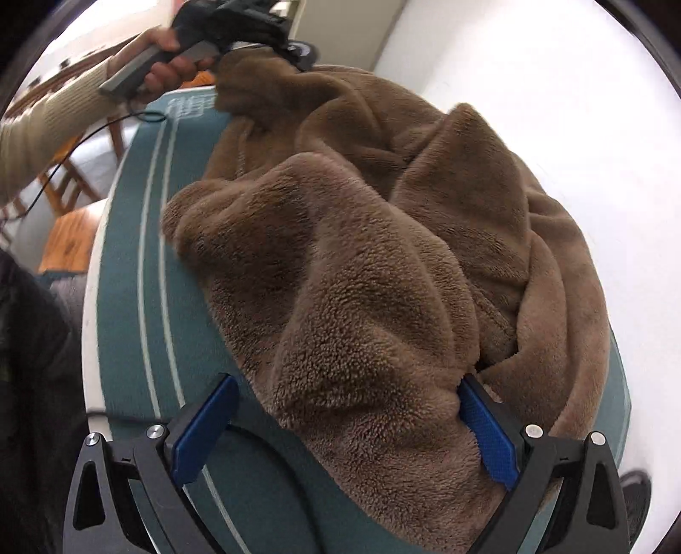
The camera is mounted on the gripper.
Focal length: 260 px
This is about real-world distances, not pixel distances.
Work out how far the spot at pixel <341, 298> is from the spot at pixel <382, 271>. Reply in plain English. The direct distance between the spot at pixel <341, 298> and the spot at pixel <382, 271> works out to 0.014m.
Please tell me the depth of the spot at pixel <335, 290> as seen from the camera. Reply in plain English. The camera is separated from the spot at pixel <335, 290> by 0.077m.
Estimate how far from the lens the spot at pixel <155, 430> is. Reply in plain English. In this image, the depth of the spot at pixel <155, 430> is roughly 0.062m.
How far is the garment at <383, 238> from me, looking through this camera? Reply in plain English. The garment at <383, 238> sits 0.077m from the camera.
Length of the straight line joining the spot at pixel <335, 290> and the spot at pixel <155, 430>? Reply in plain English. A string stretched from the spot at pixel <335, 290> to the spot at pixel <155, 430> would measure 0.076m.
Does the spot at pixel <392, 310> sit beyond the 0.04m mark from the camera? yes
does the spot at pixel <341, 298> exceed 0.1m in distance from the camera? no
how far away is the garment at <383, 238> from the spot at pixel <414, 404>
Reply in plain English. The estimated distance from the garment at <383, 238> to the spot at pixel <414, 404> is 0.051m.
